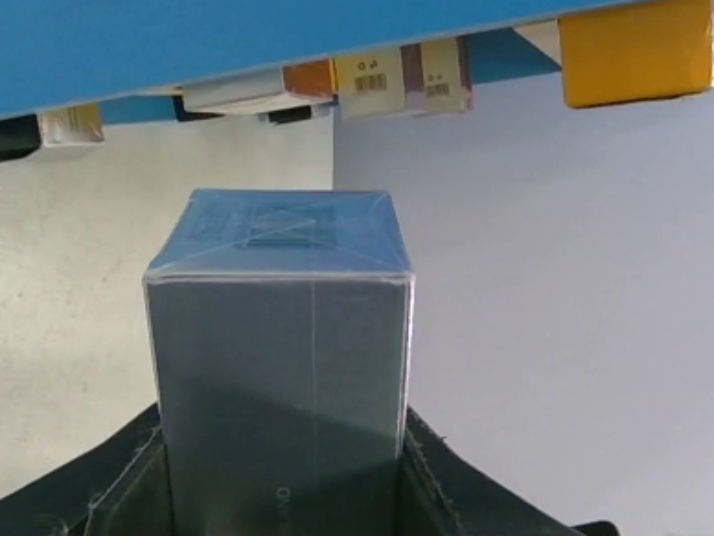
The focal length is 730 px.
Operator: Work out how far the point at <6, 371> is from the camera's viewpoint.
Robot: 14.0 in.
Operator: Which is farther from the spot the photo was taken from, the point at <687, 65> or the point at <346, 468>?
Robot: The point at <687, 65>.
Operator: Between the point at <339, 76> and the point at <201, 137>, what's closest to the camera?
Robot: The point at <339, 76>.
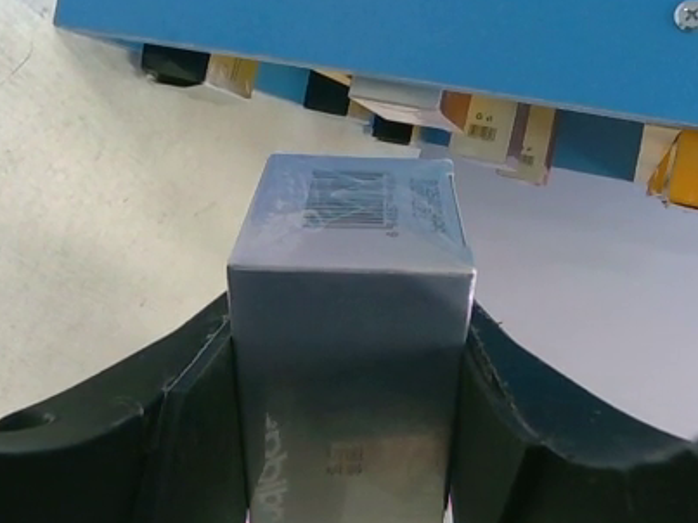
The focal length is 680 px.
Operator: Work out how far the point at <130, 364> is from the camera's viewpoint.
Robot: 3.8 in.
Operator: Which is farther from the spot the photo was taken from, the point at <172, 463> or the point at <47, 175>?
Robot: The point at <47, 175>.
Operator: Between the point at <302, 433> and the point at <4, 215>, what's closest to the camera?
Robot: The point at <302, 433>.
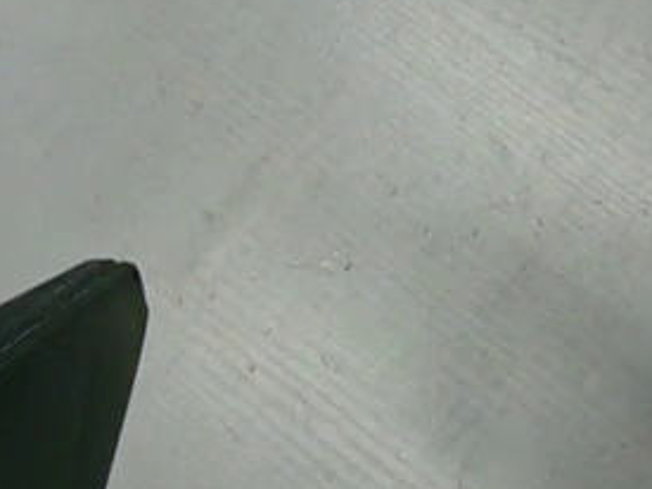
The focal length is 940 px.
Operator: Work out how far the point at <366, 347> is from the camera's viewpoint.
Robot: 11.0 in.
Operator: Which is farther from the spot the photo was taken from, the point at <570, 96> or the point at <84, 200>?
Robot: The point at <84, 200>.
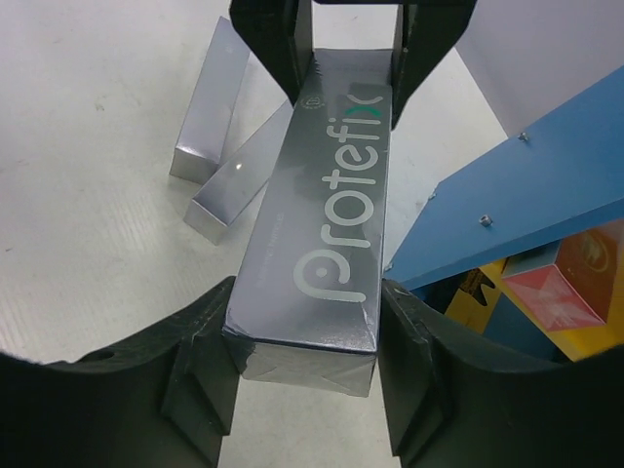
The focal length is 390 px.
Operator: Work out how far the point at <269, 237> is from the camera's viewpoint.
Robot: 4.8 in.
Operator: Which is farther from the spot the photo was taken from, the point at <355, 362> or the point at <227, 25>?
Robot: The point at <227, 25>.
